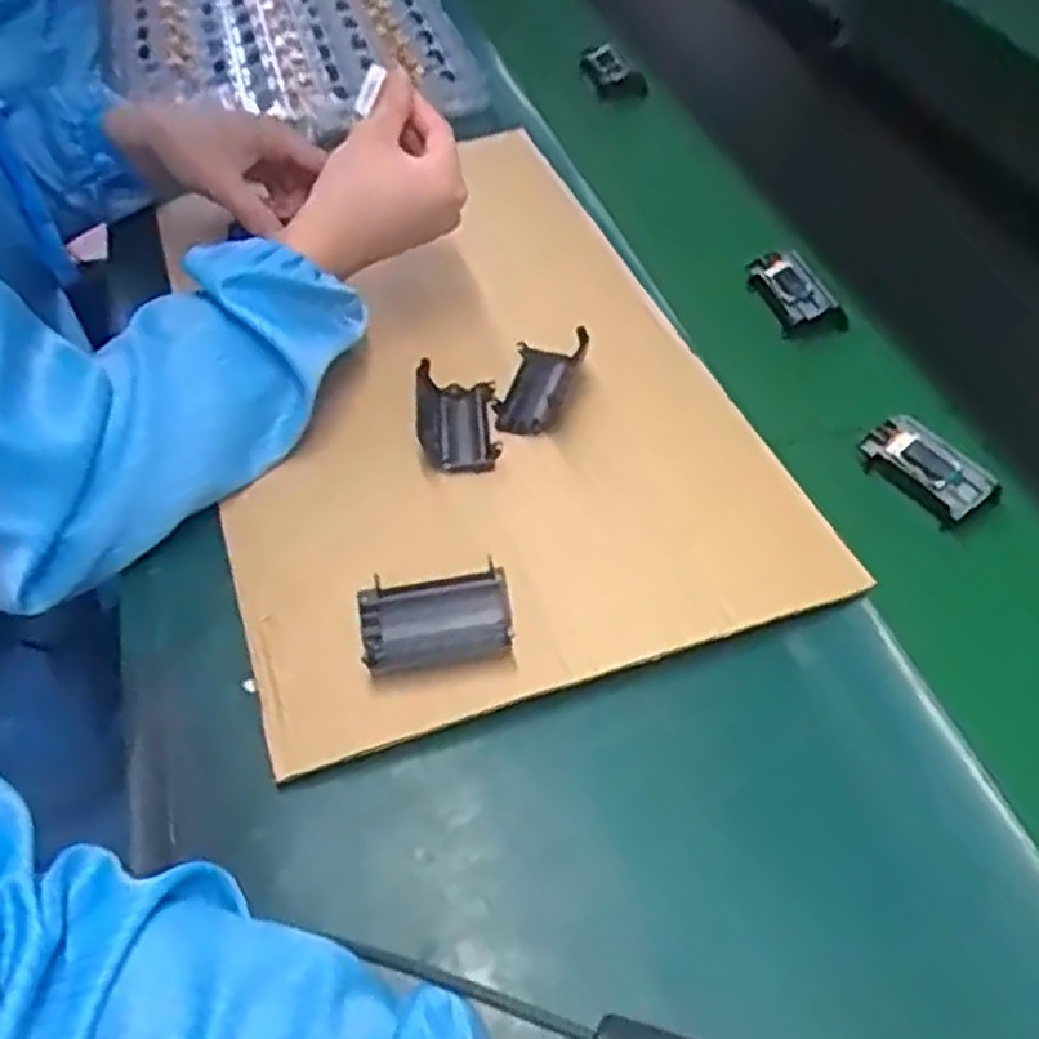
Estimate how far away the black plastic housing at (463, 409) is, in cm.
56.3
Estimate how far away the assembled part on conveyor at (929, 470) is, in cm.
54.8
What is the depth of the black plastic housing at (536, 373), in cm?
57.9
